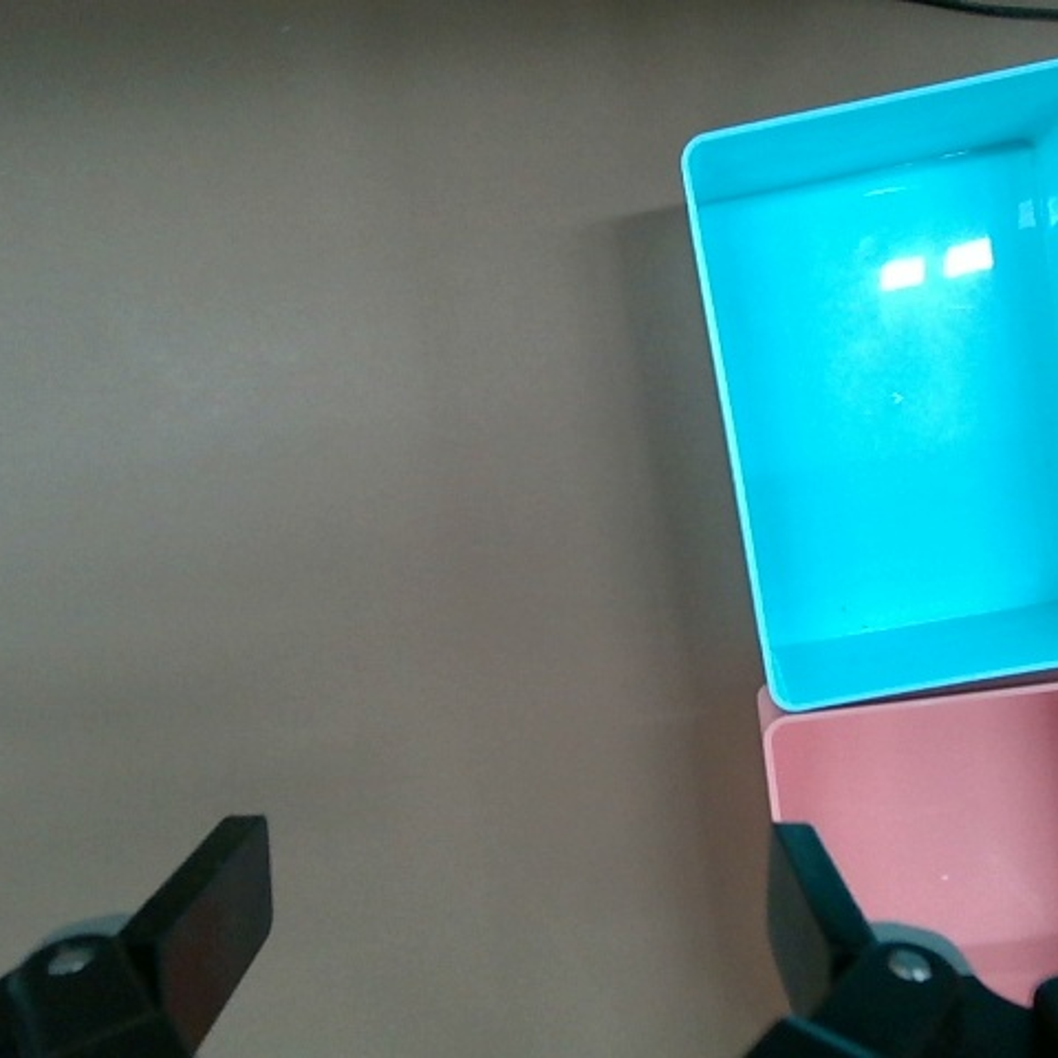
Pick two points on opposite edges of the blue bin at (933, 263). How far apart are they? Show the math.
Actual size ≈ 32.1 cm
Edge pixels: (909, 93), (1003, 676)
Size in the image = √((1003 - 909)² + (676 - 93)²) = 591 px
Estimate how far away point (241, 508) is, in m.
0.596
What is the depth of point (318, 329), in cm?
57.9
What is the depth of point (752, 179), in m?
0.526
